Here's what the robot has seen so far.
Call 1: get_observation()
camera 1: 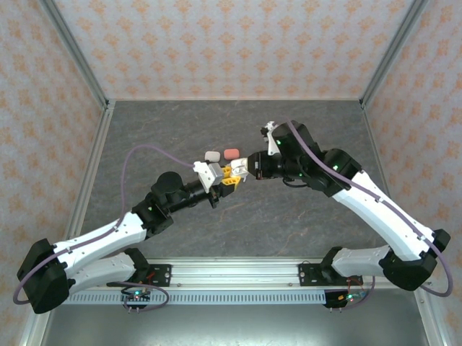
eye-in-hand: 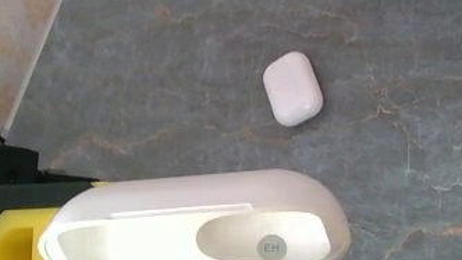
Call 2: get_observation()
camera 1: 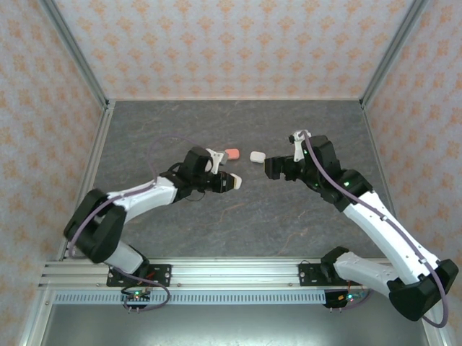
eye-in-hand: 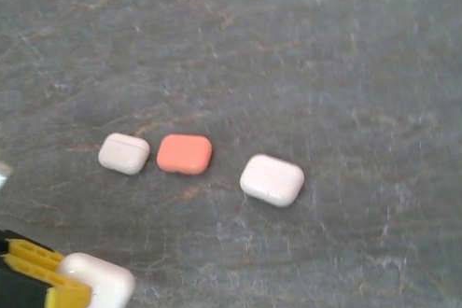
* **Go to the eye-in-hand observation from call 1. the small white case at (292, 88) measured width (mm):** 45
